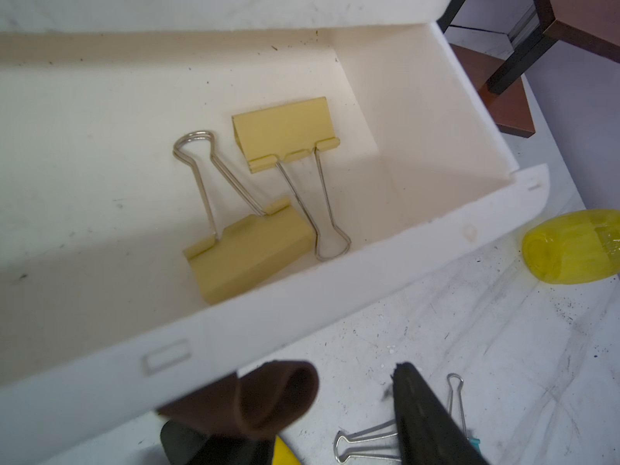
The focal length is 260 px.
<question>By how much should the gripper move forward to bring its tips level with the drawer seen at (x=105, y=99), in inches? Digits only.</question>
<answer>2.6</answer>
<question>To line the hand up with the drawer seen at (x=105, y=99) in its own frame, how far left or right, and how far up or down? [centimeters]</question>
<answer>10.6 to the left / 8.4 up</answer>
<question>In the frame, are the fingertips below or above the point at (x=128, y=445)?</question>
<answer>Above.</answer>
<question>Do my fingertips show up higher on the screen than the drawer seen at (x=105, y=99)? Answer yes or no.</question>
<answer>No.</answer>
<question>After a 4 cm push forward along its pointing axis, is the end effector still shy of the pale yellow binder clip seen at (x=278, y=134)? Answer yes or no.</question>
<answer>Yes.</answer>
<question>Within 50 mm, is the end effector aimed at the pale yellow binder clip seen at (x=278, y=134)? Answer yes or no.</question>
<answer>No.</answer>
